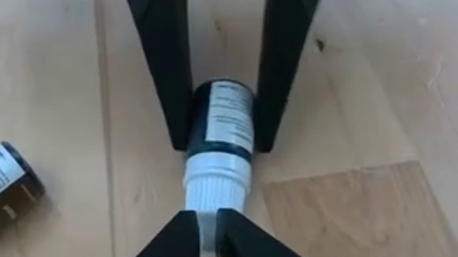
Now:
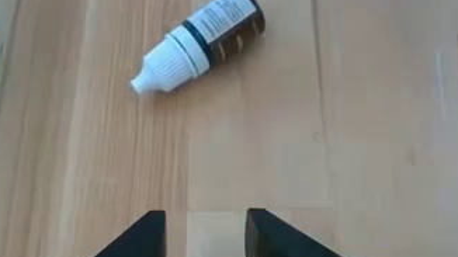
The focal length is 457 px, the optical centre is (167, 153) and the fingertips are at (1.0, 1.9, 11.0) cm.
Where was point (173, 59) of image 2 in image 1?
out of view
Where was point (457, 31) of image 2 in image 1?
[260, 180]
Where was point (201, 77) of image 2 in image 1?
out of view
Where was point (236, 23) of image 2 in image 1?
[0, 191]
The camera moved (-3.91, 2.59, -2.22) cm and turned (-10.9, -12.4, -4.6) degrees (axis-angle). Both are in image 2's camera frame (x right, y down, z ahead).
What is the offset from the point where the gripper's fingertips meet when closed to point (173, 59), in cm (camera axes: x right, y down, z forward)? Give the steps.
Match in image 1: out of view, so can't triangulate
Depth by eye ≈ 14.8 cm
Right of the camera = (x - centre x) × depth / focal length = (173 - 167) × 14.8 / 457 = 0.2 cm
Down from the camera = (y - centre y) × depth / focal length = (59 - 153) × 14.8 / 457 = -3.0 cm
From the fingertips = (right, down, depth) - fingertips = (0.2, -3.0, 14.8) - (1.0, 1.9, 11.0) = (-0.8, -4.9, 3.8) cm
Would the fingertips close on that exact spot? no
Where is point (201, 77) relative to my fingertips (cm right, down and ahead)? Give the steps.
Match in image 1: out of view, so can't triangulate
Depth by eye ≈ 16.1 cm
Right of the camera = (x - centre x) × depth / focal length = (201 - 167) × 16.1 / 457 = 1.2 cm
Down from the camera = (y - centre y) × depth / focal length = (77 - 153) × 16.1 / 457 = -2.7 cm
From the fingertips = (right, down, depth) - fingertips = (1.2, -2.7, 16.1) - (1.0, 1.9, 11.0) = (0.2, -4.6, 5.1) cm
Would the fingertips close on that exact spot? no
